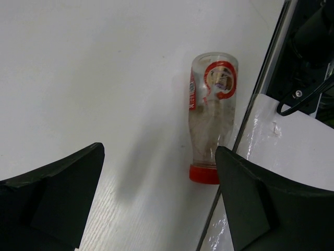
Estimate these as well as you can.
1. Could you tell me how long the red-capped bottle at pixel 211,115 is in the real world?
15.0 cm
2. With the gripper opened to 2.5 cm, will the red-capped bottle at pixel 211,115 fit between the fingers?
no
3. Depth to the red-capped bottle at pixel 211,115, please.
24.5 cm
